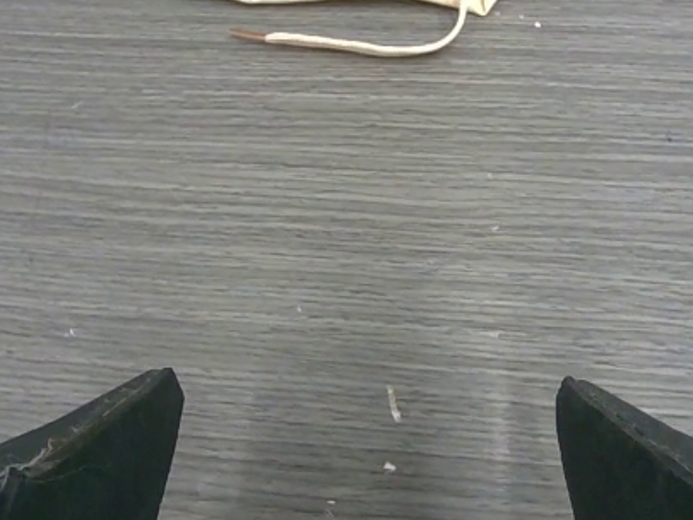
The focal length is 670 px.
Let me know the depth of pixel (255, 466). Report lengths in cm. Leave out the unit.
18.2
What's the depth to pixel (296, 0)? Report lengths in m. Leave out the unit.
0.249
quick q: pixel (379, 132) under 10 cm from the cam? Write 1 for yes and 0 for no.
0
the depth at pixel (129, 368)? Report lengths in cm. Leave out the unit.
19.9
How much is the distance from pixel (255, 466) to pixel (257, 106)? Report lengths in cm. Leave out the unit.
12.2
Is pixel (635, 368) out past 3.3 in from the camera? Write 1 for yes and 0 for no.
1
